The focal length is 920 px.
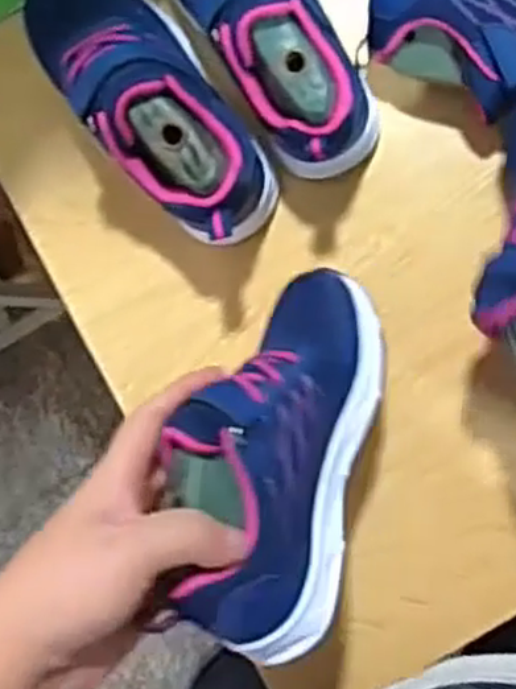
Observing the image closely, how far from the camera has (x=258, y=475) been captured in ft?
1.448

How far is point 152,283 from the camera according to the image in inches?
22.73

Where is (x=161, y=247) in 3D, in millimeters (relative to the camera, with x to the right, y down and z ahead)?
(-60, -62, 576)

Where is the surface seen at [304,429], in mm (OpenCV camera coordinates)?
(23, 40, 463)

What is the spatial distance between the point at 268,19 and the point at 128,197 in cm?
15.6

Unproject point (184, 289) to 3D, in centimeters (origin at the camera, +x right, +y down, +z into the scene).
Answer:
(-4.5, -3.5, 57.5)

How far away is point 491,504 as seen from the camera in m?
0.546

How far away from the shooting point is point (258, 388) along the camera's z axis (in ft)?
1.503

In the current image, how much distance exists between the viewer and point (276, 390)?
46.1 cm

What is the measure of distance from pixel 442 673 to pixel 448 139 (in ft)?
0.971

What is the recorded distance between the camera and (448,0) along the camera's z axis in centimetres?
48.8

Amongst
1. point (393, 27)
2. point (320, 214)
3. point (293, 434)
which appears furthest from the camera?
point (320, 214)

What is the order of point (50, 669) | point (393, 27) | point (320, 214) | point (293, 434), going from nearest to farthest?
point (50, 669) → point (293, 434) → point (393, 27) → point (320, 214)

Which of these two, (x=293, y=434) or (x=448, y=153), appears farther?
(x=448, y=153)

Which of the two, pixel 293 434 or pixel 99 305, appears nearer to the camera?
pixel 293 434

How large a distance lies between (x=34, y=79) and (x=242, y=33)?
172 millimetres

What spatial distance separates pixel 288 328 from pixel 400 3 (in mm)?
195

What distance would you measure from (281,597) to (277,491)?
4.6cm

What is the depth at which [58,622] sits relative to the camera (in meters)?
0.394

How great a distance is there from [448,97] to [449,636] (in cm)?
31.4

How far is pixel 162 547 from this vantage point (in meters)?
0.408

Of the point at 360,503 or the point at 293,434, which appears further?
the point at 360,503

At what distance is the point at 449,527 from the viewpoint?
1.800ft
